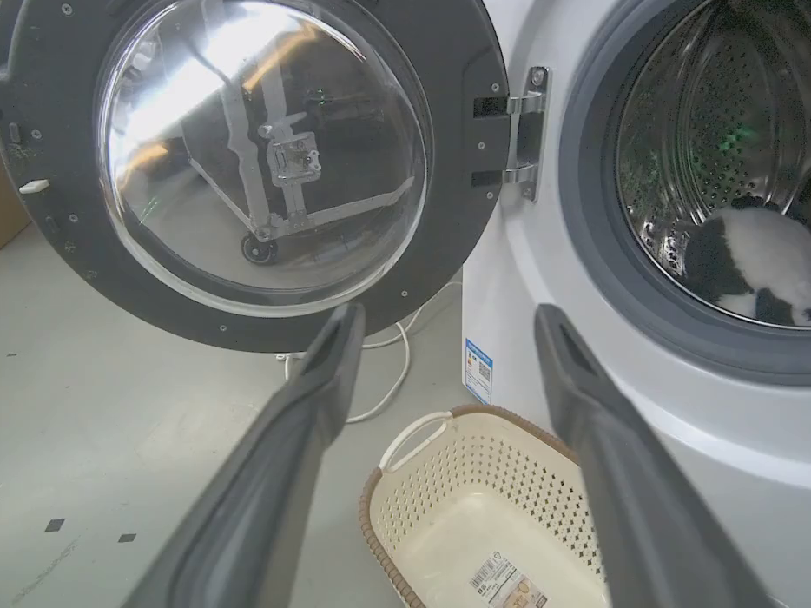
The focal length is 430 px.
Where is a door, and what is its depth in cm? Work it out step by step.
Position in the image: (457, 95)
Edge pixels: (7, 168), (505, 168)
Size in pixels = 505 - 7 = 498 px
True size ≈ 46.1 cm
Depth = focal length · true size / size in pixels = 430 · 46.1 / 498 = 39.8 cm
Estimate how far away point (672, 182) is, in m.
0.657
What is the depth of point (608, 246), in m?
0.463
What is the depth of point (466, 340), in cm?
70.0
